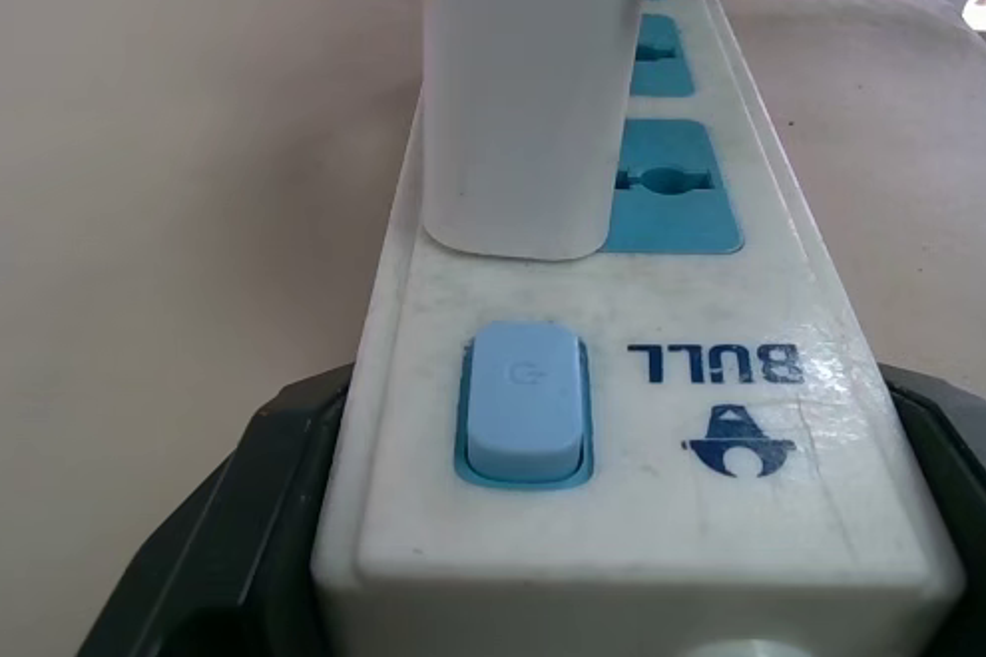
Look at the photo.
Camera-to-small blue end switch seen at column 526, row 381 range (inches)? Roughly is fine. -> Somewhere near 3 inches.
